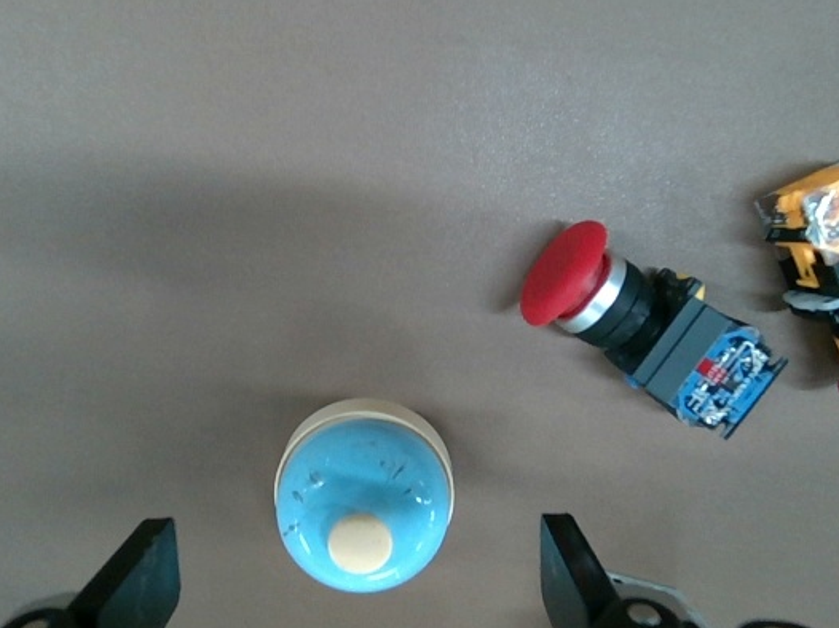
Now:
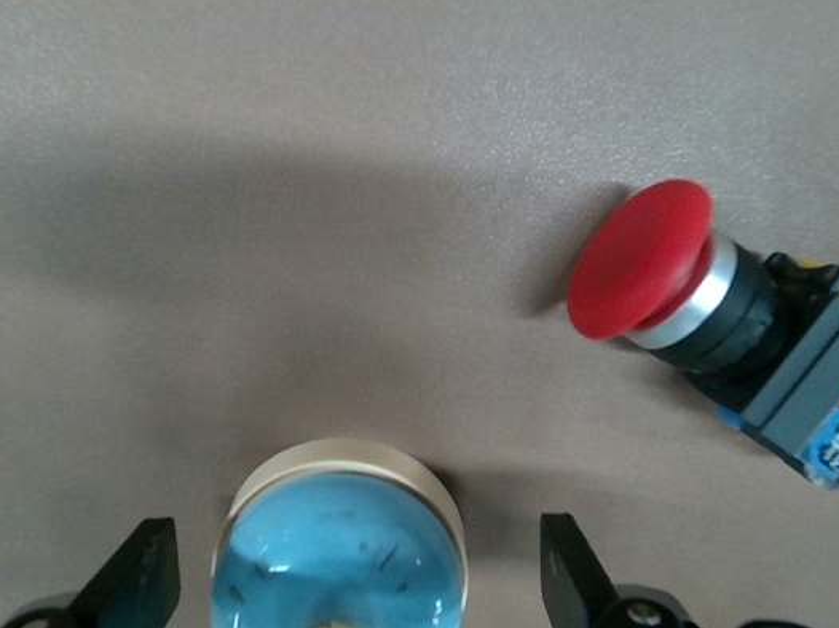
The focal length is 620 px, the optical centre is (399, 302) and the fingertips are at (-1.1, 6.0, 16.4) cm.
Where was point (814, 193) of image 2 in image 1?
[692, 227]
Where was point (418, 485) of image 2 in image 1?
[419, 429]
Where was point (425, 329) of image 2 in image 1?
[423, 321]
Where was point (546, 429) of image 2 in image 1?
[509, 391]
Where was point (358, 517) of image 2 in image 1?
[379, 445]
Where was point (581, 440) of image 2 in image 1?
[534, 400]
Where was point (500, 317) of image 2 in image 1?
[476, 313]
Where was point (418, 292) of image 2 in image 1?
[417, 295]
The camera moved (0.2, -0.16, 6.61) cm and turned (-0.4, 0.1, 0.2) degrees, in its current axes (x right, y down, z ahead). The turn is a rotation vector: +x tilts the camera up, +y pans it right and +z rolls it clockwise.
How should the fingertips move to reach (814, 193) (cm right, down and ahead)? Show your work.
Same point in image 1: (692, 227)
Lens distortion: small
With the camera's turn undone = (692, 227) rotated by (0.4, -0.1, -0.2) degrees = (691, 222)
Parallax in x = 691 - 814 = -123 px
Pixels from centre = 691 - 399 = 292 px
Depth = (focal length * move right - pixels from centre * move ahead) / parallax = (620 * 0.2 - 292 * 6.61) / (-123) = (124 - 1930.12) / (-123) = -1806.12 / (-123) = 14.7 cm
Right of the camera: about 10.0 cm
Down from the camera: about -2.6 cm
Offset = (right, down, depth) - fingertips = (10.0, -2.6, 14.7) - (-1.1, 6.0, 16.4) = (11.1, -8.6, -1.7) cm
Would the fingertips close on that exact spot? no
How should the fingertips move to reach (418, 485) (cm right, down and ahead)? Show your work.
Same point in image 1: (419, 429)
Lens distortion: small
With the camera's turn undone = (419, 429) rotated by (0.4, -0.1, -0.2) degrees = (418, 424)
Parallax in y = 424 - 485 = -61 px
Pixels from centre = 424 - 302 = 122 px
Depth = (focal length * move down - pixels from centre * move ahead) / parallax = (620 * (-0.16) - 122 * 6.61) / (-61) = (-99.2 - 806.42) / (-61) = -905.62 / (-61) = 14.8 cm
Right of the camera = (x - centre x) * depth / focal length = (418 - 399) * 14.8 / 620 = 0.5 cm
Down from the camera = (y - centre y) * depth / focal length = (485 - 302) * 14.8 / 620 = 4.4 cm
Offset = (right, down, depth) - fingertips = (0.5, 4.4, 14.8) - (-1.1, 6.0, 16.4) = (1.6, -1.6, -1.6) cm
Would the fingertips close on that exact spot? maybe
